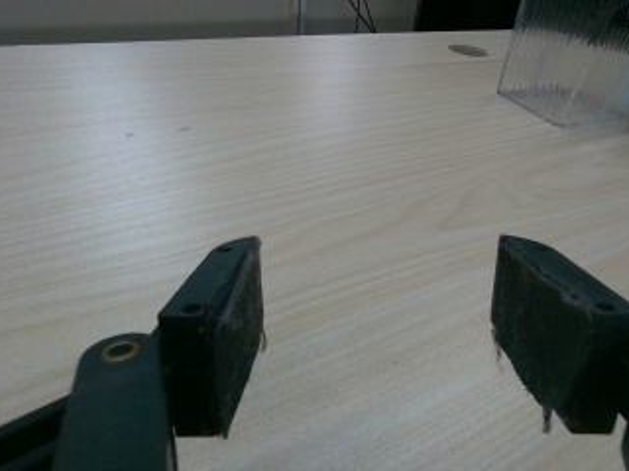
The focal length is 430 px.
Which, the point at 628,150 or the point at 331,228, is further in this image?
the point at 628,150

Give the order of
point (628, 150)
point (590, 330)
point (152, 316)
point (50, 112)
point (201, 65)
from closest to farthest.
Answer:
point (590, 330)
point (152, 316)
point (50, 112)
point (628, 150)
point (201, 65)

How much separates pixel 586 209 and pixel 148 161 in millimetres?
257

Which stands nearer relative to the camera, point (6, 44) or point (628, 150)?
point (628, 150)

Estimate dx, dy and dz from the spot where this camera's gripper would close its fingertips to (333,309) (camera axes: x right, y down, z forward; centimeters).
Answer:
(-1.0, 2.2, 5.7)

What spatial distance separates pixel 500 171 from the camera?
0.269 m

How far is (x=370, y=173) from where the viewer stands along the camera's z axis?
10.04 inches

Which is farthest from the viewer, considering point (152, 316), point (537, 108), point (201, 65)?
point (201, 65)

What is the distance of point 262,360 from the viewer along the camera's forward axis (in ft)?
0.492

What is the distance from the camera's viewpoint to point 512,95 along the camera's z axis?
366mm

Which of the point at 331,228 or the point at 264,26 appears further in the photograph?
the point at 264,26

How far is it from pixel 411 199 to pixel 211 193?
0.109m

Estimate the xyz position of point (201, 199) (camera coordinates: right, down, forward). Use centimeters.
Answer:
(-5.7, -1.9, 22.2)

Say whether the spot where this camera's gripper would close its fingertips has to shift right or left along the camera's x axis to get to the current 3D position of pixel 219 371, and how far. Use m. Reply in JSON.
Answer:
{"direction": "left", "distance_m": 0.034}

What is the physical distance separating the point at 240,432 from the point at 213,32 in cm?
158.2

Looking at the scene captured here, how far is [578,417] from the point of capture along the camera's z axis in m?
0.070

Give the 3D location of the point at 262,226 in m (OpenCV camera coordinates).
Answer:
(-0.025, -0.004, 0.209)

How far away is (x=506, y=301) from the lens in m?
0.093

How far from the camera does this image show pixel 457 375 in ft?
0.488

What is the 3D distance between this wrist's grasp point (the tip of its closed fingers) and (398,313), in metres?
0.065

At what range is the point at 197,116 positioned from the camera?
297 millimetres

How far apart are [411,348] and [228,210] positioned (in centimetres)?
11.2

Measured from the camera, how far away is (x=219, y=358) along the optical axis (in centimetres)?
7.1

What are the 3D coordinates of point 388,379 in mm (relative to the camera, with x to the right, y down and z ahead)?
(26, 50, 146)

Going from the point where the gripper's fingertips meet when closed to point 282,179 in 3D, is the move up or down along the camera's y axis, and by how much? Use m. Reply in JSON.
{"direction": "up", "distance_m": 0.039}

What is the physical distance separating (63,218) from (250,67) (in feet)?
0.778

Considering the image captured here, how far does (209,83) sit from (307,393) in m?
0.282
